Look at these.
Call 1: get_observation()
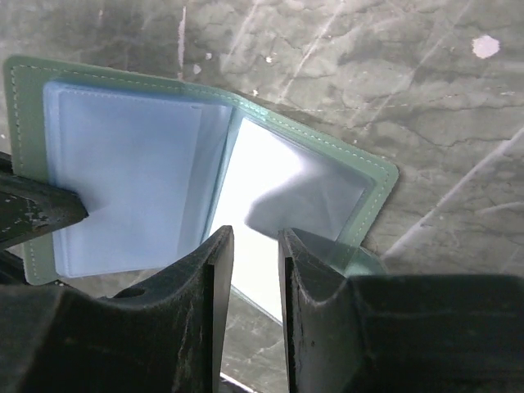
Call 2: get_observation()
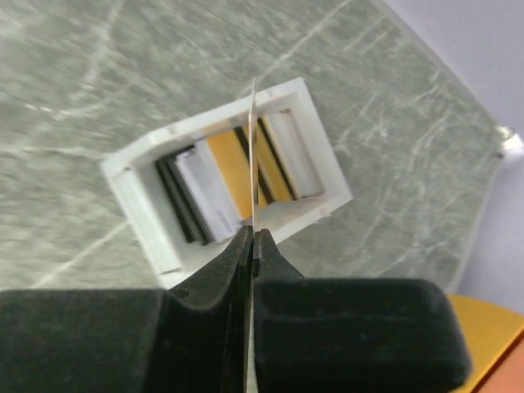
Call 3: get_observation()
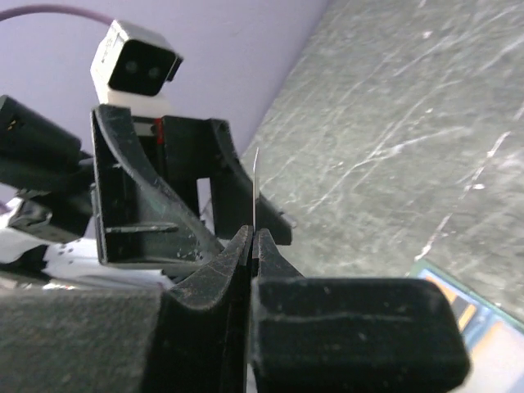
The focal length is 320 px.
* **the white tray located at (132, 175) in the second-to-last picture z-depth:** 255 mm
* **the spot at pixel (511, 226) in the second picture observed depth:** 490 mm
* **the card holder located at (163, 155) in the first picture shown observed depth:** 139 mm
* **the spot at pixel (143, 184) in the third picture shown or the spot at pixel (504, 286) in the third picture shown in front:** the spot at pixel (143, 184) in the third picture shown
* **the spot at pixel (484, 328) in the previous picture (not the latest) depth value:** 253 mm
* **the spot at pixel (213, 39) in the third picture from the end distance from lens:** 138 mm
